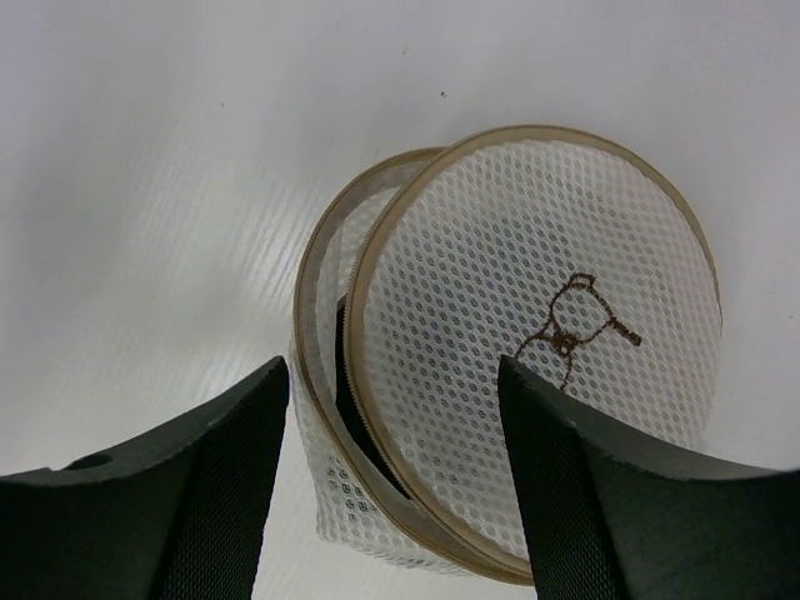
Is the small dark bra drawing at <554, 334> on the left or right of the gripper as seen in the photo?
A) left
B) right
B)
How far in front of the tool tip does the small dark bra drawing at <554, 334> sit along the tool axis, ignoring sideways offset?
0.023 meters
